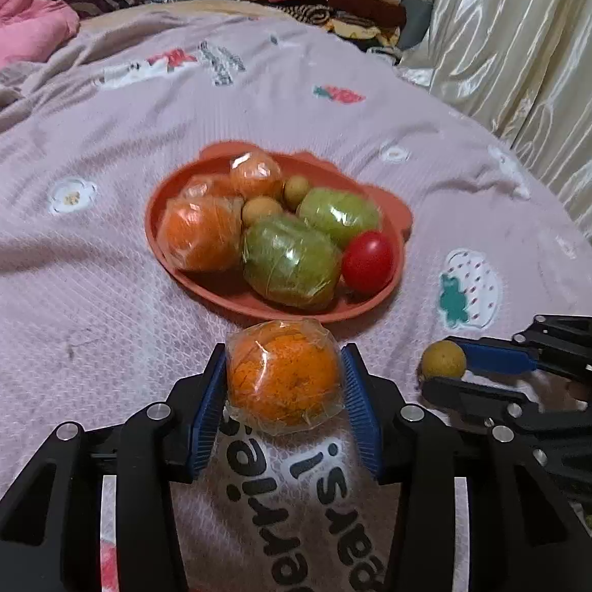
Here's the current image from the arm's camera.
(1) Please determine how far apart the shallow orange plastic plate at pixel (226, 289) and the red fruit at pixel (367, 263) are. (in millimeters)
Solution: 72
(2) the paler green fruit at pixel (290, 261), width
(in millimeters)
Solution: 49
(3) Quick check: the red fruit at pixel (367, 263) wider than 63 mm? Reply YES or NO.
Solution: NO.
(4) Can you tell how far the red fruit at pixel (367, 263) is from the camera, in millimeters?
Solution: 151
